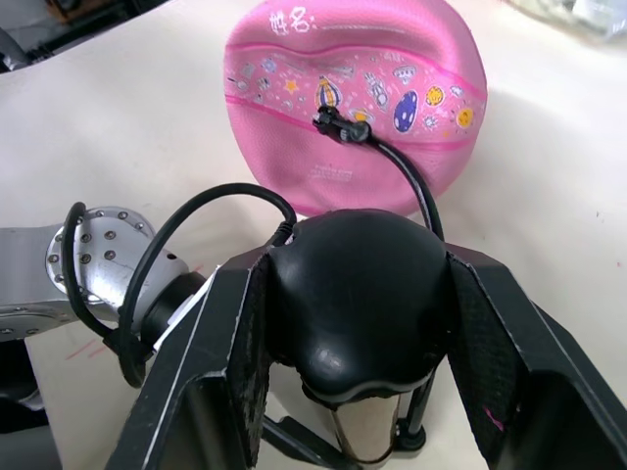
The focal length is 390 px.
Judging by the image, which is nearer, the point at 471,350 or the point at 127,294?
the point at 471,350

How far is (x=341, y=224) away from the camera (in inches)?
3.50

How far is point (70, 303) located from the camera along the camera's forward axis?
20.3 cm

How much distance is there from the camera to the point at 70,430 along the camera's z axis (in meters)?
0.248

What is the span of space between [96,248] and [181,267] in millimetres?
45

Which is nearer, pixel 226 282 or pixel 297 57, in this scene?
pixel 226 282

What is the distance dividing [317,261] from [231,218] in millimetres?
257

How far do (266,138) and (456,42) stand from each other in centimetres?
13.0

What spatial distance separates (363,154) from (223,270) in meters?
0.187

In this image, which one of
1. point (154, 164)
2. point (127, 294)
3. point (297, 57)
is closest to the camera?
point (127, 294)

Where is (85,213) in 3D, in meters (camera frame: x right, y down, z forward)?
(-0.127, -0.010, 0.211)

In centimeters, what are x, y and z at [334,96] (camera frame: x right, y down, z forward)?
(1.4, -8.9, 25.0)

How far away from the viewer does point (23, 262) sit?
0.201 meters

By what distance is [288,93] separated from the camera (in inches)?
10.19

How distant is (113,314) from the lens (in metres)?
0.200

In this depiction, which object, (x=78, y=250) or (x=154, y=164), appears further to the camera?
(x=154, y=164)

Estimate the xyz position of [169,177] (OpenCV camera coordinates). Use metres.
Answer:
(-0.140, -0.052, 0.372)

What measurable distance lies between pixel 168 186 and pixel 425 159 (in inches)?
9.77

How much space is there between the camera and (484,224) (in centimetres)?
28.8

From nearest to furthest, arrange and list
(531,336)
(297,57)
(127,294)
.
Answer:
(531,336) < (127,294) < (297,57)

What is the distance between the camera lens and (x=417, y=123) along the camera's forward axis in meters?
0.225

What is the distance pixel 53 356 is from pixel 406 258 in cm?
30.3

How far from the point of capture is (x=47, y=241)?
20.7 centimetres
